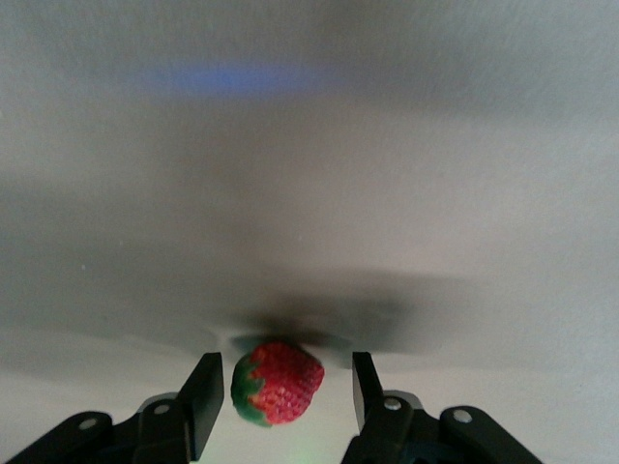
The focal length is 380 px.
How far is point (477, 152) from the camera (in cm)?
9.9
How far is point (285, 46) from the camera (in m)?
0.087
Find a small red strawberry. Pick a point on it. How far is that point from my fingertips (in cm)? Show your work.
Where the fingertips would meet: at (287, 369), depth: about 16.4 cm
Small red strawberry: at (278, 377), depth: about 14.1 cm
Forward = object depth - fingertip depth = 14.1 - 16.4 = -2.3 cm
Right of the fingertips: about -0.2 cm
Down from the fingertips: about -0.5 cm
Total distance = sqrt(forward^2 + right^2 + down^2) = sqrt((-2.3)^2 + (-0.2)^2 + (-0.5)^2) = 2.4 cm
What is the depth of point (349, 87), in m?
0.091
